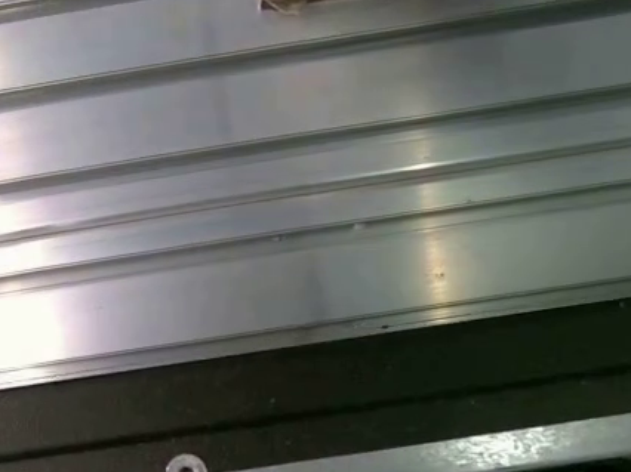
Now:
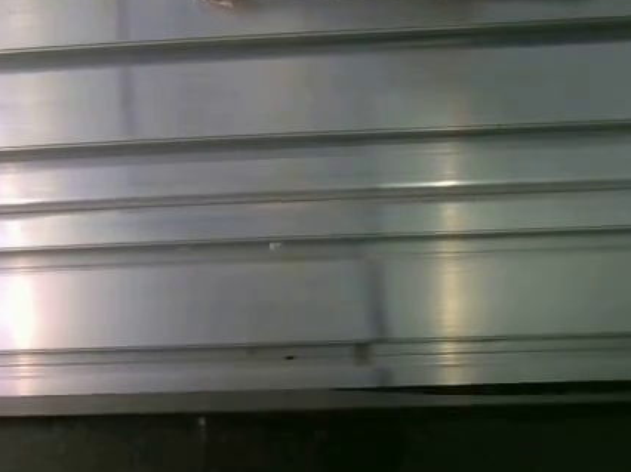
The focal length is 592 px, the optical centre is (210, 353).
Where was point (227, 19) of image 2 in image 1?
[292, 27]
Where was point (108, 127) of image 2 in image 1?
[195, 136]
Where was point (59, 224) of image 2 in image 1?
[151, 230]
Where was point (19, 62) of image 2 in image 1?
[106, 85]
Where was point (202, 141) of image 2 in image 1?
[282, 139]
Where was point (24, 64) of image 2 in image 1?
[110, 86]
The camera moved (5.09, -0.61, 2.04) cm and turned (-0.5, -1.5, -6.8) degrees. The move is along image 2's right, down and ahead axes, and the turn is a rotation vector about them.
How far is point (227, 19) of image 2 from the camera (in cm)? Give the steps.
In image 1: (292, 27)
Lens distortion: small
Without the rotation = (292, 27) rotated by (0.5, 1.5, 6.8) degrees = (347, 32)
Shift in x = 347 - 227 = 120 px
Pixels from centre = 347 - 210 = 137 px
Depth = (focal length · move right - pixels from centre · move ahead) / shift = (592 · 5.09 - 137 · 2.04) / 120 = (3013.28 - 279.48) / 120 = 2733.8 / 120 = 22.8 cm
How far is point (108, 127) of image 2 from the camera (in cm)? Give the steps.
In image 1: (195, 136)
Lens distortion: small
Without the rotation = (195, 136) rotated by (0.5, 1.5, 6.8) degrees = (237, 131)
Shift in x = 237 - 108 = 129 px
Pixels from centre = 237 - 210 = 27 px
Depth = (focal length · move right - pixels from centre · move ahead) / shift = (592 · 5.09 - 27 · 2.04) / 129 = (3013.28 - 55.08) / 129 = 2958.2 / 129 = 22.9 cm
